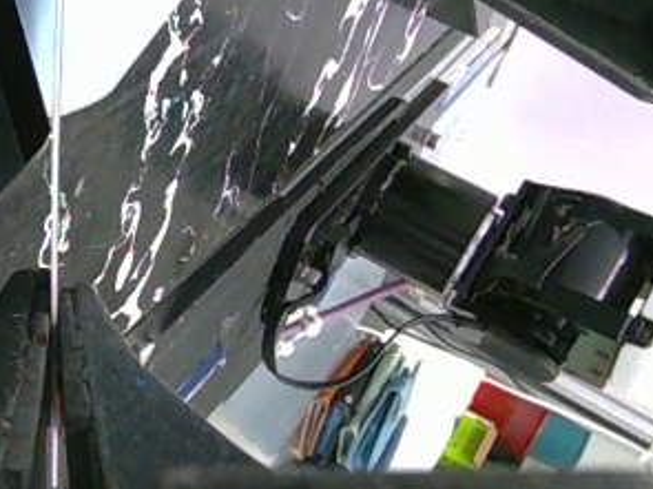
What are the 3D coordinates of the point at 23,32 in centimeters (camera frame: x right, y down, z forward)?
(-4.6, -3.2, 13.9)

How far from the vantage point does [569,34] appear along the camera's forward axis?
0.189 meters

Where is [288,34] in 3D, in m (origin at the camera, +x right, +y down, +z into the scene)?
(-0.012, -0.065, 0.300)

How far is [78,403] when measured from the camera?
3.58 inches

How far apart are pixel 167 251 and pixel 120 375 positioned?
0.658 feet

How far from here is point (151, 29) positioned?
0.575 ft

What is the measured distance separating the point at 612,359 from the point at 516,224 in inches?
3.04

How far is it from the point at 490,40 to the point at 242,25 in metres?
0.461

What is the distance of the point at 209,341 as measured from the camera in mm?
418

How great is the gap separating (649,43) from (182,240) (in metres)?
0.158

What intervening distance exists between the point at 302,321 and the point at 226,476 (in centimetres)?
53.0

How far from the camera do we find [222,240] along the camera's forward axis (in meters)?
0.351

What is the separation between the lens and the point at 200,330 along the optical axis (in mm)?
395

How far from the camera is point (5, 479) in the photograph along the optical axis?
0.234 feet

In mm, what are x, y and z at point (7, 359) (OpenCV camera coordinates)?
(-35, 13, 101)

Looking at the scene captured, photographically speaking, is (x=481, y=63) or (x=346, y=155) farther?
(x=481, y=63)

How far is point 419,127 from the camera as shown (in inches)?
23.24

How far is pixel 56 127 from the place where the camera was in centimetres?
16.3

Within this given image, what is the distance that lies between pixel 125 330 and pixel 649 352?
26.7 cm
